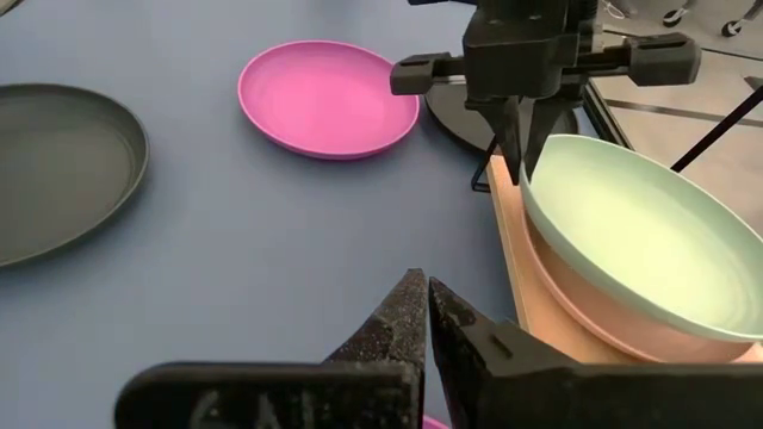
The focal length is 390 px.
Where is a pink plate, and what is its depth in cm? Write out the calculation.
Pixel: (318, 101)
Edge pixels: (240, 100), (417, 100)
Size in the image = 417 - 240 = 177 px
True size: about 19.2 cm
Depth = focal length * true size / size in the image = 390 * 19.2 / 177 = 42.3 cm
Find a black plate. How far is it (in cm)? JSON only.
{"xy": [73, 136], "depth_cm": 34.2}
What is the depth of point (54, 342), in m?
0.255
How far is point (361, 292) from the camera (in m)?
0.313
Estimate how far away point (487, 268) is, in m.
0.346
